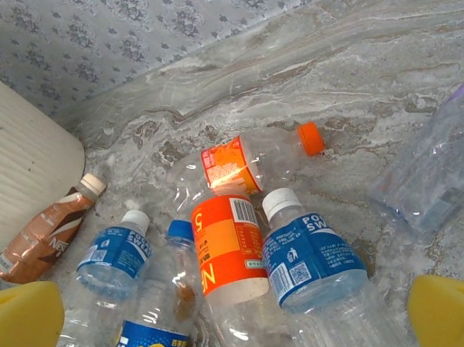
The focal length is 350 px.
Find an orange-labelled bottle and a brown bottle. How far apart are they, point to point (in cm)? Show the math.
Orange-labelled bottle: pixel (231, 248), depth ≈ 27.5 cm
Brown bottle: pixel (45, 234), depth ≈ 44.3 cm
Gap across the image ≈ 23.6 cm
Depth gap = 44.3 - 27.5 = 16.8 cm
Distance = √(gap across the image² + depth gap²) = √(23.6² + 16.8²) = 29.0 cm
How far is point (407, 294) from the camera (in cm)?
24.8
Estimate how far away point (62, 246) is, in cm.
46.0
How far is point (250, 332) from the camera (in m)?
0.291
